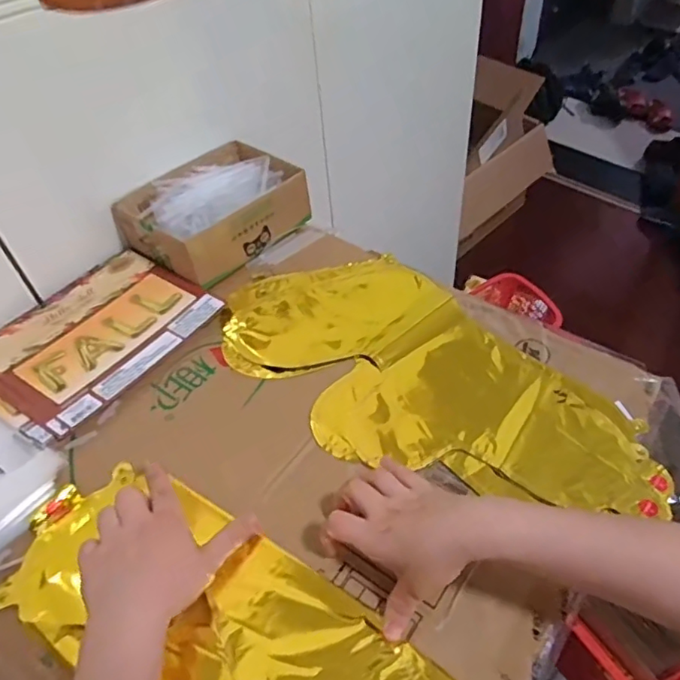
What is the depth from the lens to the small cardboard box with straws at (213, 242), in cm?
67.0
